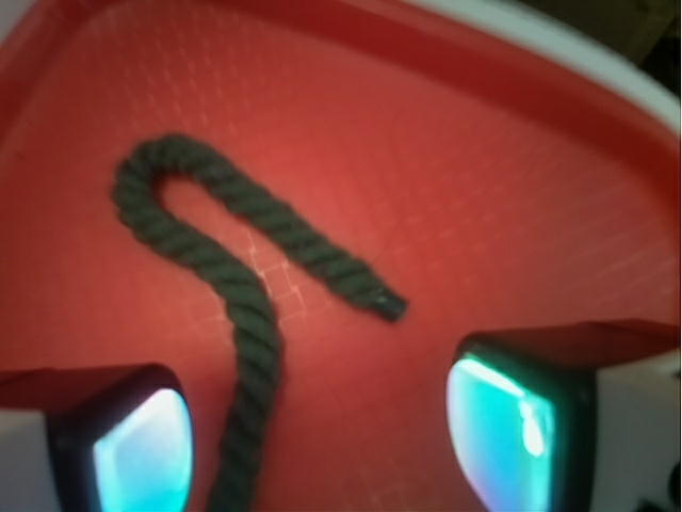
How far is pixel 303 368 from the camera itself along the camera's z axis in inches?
4.36

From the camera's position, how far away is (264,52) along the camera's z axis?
0.130 m

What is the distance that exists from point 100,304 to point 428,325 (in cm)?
10.8

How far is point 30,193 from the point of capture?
0.120 m

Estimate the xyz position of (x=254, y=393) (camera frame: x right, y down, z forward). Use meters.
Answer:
(-0.021, 0.040, 0.106)

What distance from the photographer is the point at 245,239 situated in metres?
0.118

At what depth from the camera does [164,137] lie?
11.6 cm

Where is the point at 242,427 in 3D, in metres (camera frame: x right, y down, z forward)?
(-0.025, 0.050, 0.105)

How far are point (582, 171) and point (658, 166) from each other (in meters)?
0.031

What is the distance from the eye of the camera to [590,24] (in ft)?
0.478

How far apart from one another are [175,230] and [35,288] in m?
0.055

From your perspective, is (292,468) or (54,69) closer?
(292,468)

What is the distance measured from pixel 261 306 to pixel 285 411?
3.3 centimetres

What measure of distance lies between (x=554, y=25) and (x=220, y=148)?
0.493ft

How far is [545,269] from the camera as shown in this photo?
11.6cm

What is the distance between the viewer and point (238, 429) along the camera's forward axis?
0.344 feet

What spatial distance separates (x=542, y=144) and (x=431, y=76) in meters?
0.048

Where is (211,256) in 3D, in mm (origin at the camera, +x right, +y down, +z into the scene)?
(-36, -1, 111)

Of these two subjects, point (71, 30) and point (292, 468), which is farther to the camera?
point (71, 30)

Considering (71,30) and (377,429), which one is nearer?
(377,429)

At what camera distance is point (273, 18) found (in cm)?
13.1
